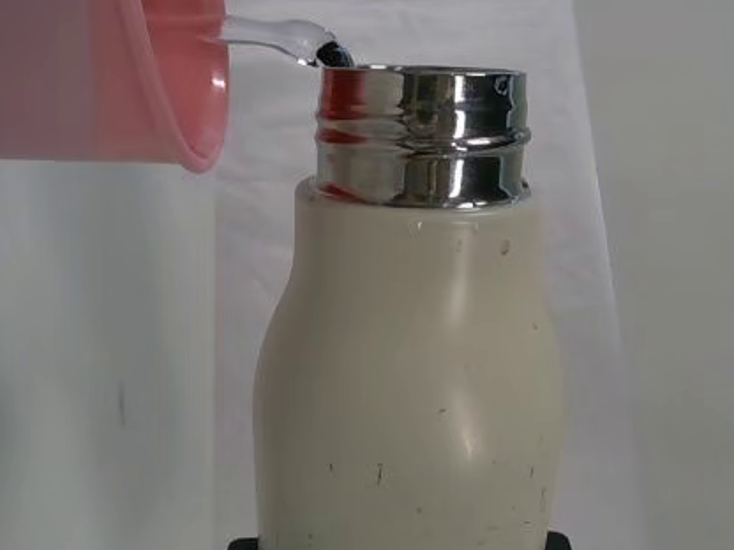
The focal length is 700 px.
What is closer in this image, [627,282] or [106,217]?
[106,217]

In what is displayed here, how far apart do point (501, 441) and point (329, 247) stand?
0.05m

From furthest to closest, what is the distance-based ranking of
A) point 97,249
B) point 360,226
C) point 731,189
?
point 731,189 → point 97,249 → point 360,226

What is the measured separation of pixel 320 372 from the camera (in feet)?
0.43

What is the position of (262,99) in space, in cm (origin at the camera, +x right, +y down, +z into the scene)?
(-9.0, -15.0, 61.2)

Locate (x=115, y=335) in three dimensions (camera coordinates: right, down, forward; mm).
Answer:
(-110, 27, 305)

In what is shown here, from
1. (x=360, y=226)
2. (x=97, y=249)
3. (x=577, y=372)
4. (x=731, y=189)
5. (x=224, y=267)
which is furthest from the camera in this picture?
(x=731, y=189)

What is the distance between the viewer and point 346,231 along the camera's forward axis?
124 mm

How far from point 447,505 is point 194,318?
336mm

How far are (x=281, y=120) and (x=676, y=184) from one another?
0.40 metres

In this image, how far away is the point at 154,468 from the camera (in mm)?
340

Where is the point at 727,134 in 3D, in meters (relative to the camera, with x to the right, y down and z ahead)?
(0.361, -0.140, 0.703)

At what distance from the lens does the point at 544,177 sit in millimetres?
579

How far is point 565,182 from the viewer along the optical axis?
1.895 feet

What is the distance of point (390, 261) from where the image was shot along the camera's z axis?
0.401 feet

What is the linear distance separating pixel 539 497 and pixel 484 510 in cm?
1.5

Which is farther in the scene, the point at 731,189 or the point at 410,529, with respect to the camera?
the point at 731,189

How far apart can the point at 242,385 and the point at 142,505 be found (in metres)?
0.22

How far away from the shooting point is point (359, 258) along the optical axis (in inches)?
4.88

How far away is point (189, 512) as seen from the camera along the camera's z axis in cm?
39.3

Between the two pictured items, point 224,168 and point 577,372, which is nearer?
point 577,372

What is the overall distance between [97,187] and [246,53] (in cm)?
36.1

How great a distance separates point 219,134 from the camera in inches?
6.00
